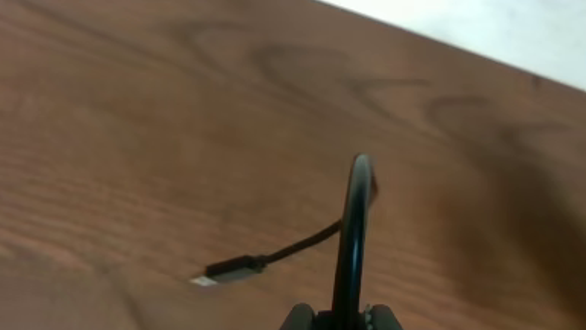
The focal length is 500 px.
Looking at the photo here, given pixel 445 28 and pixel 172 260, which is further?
pixel 445 28

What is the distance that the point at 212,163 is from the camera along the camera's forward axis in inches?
19.29

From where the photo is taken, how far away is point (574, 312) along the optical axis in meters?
0.521

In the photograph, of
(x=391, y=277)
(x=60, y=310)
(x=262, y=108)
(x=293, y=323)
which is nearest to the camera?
(x=293, y=323)

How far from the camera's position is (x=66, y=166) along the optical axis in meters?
0.459

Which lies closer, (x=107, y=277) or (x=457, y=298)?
(x=107, y=277)

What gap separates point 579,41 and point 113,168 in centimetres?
54.0

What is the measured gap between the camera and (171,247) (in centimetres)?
45.4

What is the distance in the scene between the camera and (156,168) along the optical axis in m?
0.476

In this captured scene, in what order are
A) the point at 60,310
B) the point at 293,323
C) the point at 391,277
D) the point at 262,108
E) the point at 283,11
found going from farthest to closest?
1. the point at 283,11
2. the point at 262,108
3. the point at 391,277
4. the point at 60,310
5. the point at 293,323

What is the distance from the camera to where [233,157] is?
0.497 metres

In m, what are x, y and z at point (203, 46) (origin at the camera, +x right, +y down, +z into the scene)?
(-0.093, -0.125, 0.533)

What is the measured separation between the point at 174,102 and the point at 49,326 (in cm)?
22.3

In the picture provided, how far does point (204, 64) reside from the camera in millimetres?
526

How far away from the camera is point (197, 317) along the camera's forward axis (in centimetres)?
43.8

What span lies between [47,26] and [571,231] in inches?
23.99

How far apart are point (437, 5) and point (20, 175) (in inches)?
18.03

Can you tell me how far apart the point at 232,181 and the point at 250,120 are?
0.226 feet

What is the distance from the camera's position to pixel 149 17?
53.1cm

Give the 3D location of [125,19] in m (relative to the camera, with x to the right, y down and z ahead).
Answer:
(-0.170, -0.150, 0.524)

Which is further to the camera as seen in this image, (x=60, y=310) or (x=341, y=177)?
(x=341, y=177)

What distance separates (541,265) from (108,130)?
1.561 feet

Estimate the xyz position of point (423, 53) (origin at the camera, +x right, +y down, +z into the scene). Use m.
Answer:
(0.163, -0.138, 0.600)
